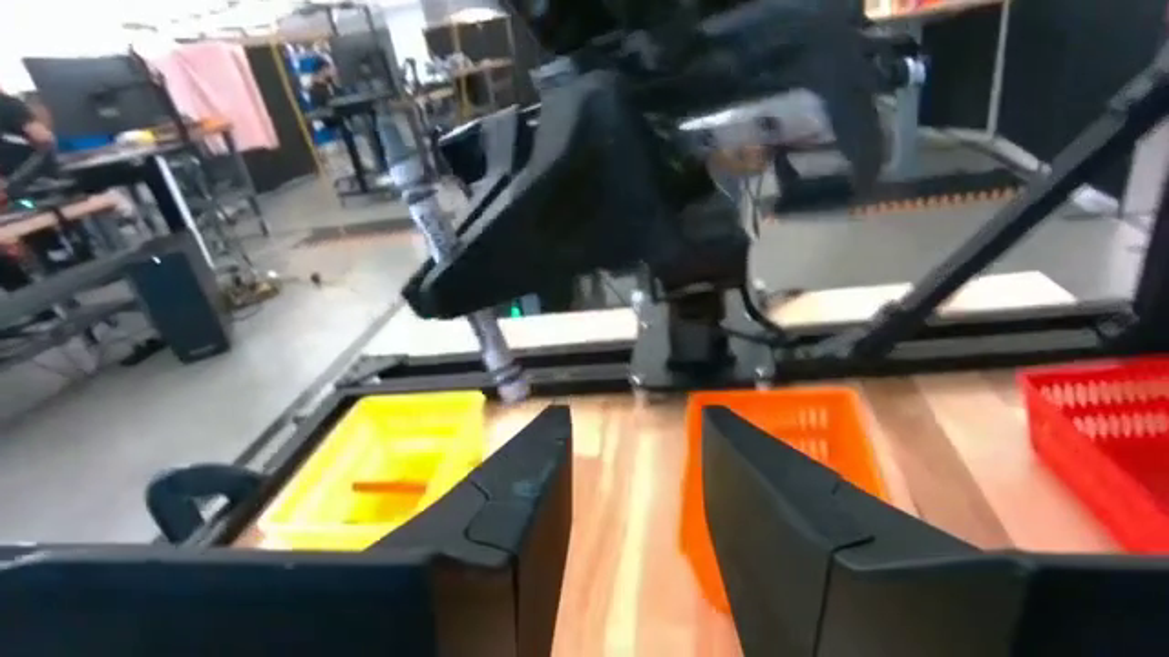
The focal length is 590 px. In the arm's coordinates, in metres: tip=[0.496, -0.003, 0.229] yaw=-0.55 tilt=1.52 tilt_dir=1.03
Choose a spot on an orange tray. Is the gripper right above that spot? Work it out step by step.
Orange tray: at (810, 417)
Where the gripper would land: below the picture
Gap right in the picture ≈ 0.115 m
Gap up in the picture ≈ 0.269 m
Picture right, in the arm's axes = (cos(yaw), sin(yaw)) = (cos(-0.55), sin(-0.55)) = (0.853, -0.523)
Picture up, in the arm's axes = (-sin(yaw), cos(yaw)) = (0.523, 0.853)
Move = gap right × picture right + gap up × picture up = 0.115 × (0.853, -0.523) + 0.269 × (0.523, 0.853) = (0.239, 0.169) m
New position = tip + move = (0.496, -0.003) + (0.239, 0.169) = (0.735, 0.166) m
Distance to move = √(0.239² + 0.169²) = 0.293 m
Lined up (within 0.02 m)? 0.293 ≥ 0.02, so no
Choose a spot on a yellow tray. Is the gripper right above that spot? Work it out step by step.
Yellow tray: at (399, 449)
Where the gripper would land: below the picture
Gap right in the picture ≈ -0.215 m
Gap up in the picture ≈ 0.340 m
Picture right, in the arm's axes = (cos(yaw), sin(yaw)) = (cos(-0.55), sin(-0.55)) = (0.853, -0.523)
Picture up, in the arm's axes = (-sin(yaw), cos(yaw)) = (0.523, 0.853)
Move = gap right × picture right + gap up × picture up = -0.215 × (0.853, -0.523) + 0.340 × (0.523, 0.853) = (-0.006, 0.402) m
New position = tip + move = (0.496, -0.003) + (-0.006, 0.402) = (0.490, 0.399) m
Distance to move = √((-0.006)² + 0.402²) = 0.402 m
Lined up (within 0.02 m)? 0.402 ≥ 0.02, so no
